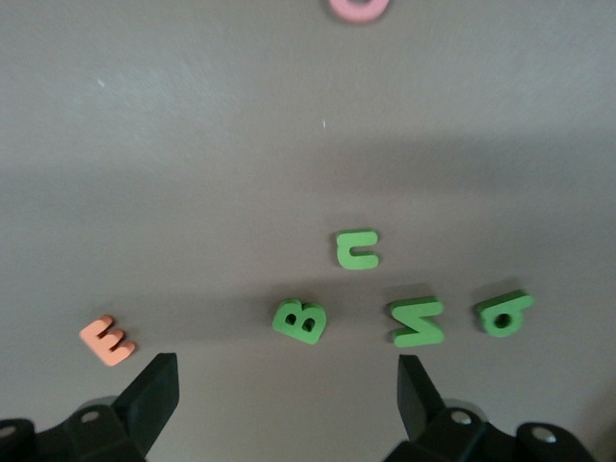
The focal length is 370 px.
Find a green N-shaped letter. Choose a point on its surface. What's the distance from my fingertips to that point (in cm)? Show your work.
Where the fingertips would meet: pixel (287, 376), depth ≈ 16.4 cm
Green N-shaped letter: pixel (409, 312), depth ≈ 23.5 cm
Forward = object depth − fingertip depth = 23.5 − 16.4 = 7.1 cm
Right of the fingertips ≈ 7.2 cm
Down from the fingertips ≈ -1.4 cm
Total distance = √(forward² + right² + down²) = √(7.1² + 7.2² + (-1.4)²) = 10.2 cm
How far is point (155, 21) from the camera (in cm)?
19.8
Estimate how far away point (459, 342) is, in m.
0.25
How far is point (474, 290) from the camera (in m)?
0.24
